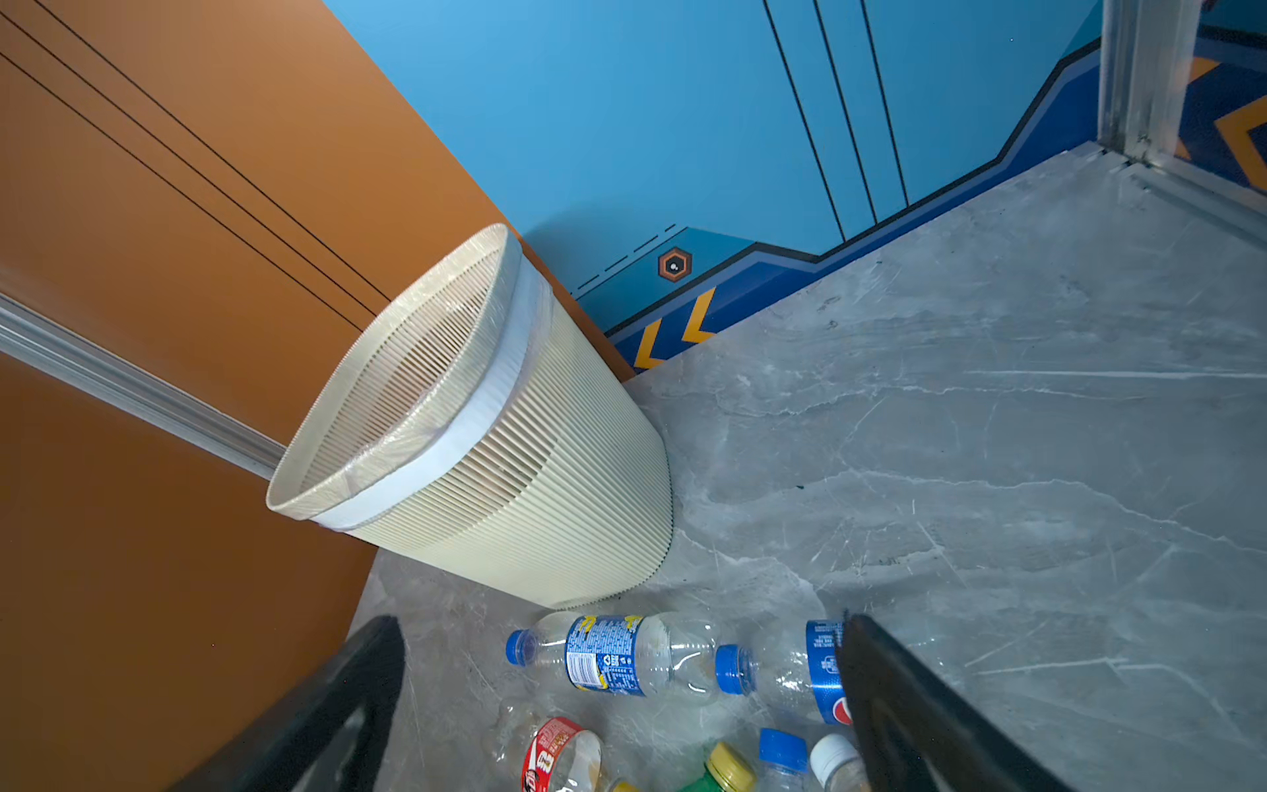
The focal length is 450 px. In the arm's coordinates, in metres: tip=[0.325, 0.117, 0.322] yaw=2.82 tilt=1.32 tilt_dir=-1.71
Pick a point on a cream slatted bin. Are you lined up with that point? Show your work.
Cream slatted bin: pixel (477, 449)
Spot straight below the gripper: (906, 788)
Offset right in the image ≈ -0.153 m
Offset up in the image ≈ 0.152 m
Image right, in the arm's axes = (cos(yaw), sin(yaw)) = (cos(2.82), sin(2.82)) = (-0.949, 0.316)
Image up, in the arm's axes = (-sin(yaw), cos(yaw)) = (-0.316, -0.949)
Move = offset right × image right + offset up × image up = -0.153 × (-0.949, 0.316) + 0.152 × (-0.316, -0.949) = (0.097, -0.193) m
New position = tip + move = (0.325, 0.117) + (0.097, -0.193) = (0.422, -0.076) m
Length of the move = √(0.097² + (-0.193)²) = 0.216 m
Lined up (within 0.02 m)? 0.216 ≥ 0.02, so no
